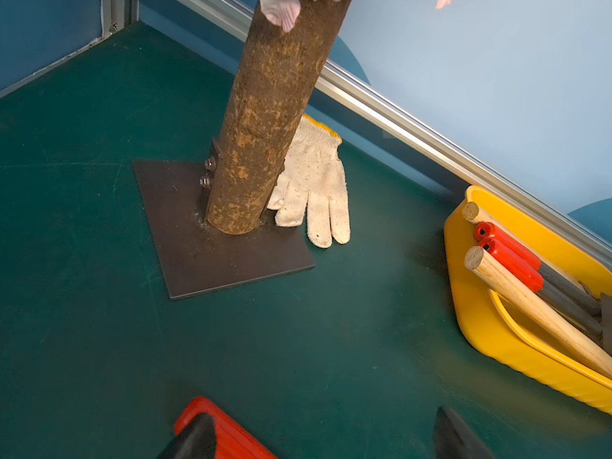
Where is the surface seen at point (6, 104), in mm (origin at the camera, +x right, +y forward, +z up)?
(-260, 290, 102)

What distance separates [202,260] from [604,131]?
22.34 inches

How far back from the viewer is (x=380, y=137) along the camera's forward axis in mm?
498

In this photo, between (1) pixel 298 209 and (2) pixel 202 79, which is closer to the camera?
(1) pixel 298 209

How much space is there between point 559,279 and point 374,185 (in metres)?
0.27

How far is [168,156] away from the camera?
1.080ft

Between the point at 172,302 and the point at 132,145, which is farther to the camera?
the point at 132,145

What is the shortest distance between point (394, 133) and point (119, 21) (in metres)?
0.40

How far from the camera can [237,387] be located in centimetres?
22.9

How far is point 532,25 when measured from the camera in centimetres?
37.8

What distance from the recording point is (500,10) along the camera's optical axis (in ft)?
1.24

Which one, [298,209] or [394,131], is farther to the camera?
[394,131]

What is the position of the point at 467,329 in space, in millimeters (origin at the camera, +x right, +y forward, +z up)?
(179, 333, -104)

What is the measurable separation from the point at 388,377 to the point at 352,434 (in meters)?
0.06

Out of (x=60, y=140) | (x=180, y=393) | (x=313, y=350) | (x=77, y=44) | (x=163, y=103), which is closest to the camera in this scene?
(x=180, y=393)

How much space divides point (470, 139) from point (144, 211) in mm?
463

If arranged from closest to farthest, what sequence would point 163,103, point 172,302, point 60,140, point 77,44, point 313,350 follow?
point 172,302
point 313,350
point 60,140
point 163,103
point 77,44

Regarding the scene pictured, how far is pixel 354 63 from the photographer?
0.45 m

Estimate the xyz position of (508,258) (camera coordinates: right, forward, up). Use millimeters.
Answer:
(229, 338, -31)

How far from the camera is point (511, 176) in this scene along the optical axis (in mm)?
503

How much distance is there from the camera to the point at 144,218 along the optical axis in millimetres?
277

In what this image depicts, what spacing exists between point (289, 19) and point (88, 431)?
23.8 cm

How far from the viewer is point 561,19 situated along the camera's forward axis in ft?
1.21
